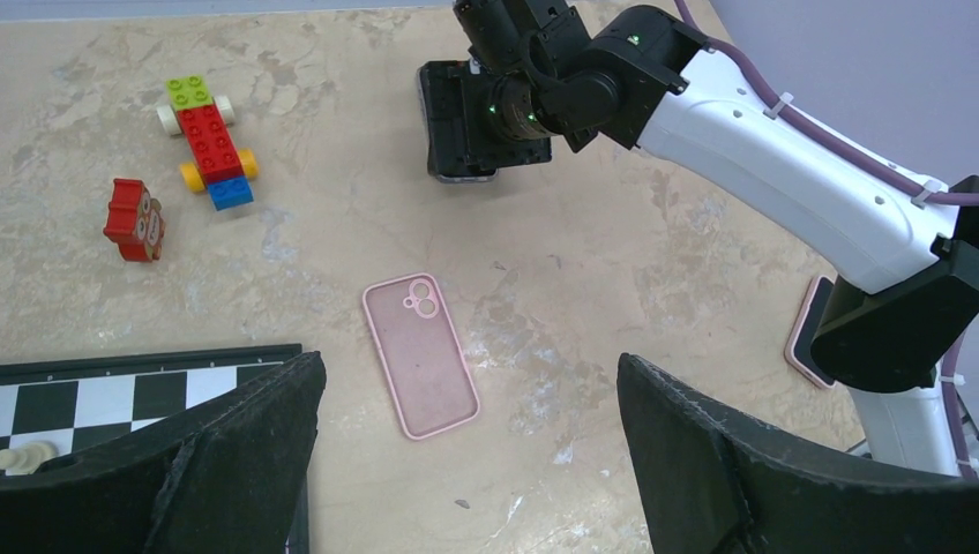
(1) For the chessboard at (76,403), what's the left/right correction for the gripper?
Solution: Best guess: 305 millimetres to the left.
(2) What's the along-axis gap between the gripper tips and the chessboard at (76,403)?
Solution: 96 millimetres.
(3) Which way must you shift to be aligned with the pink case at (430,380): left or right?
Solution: Left.
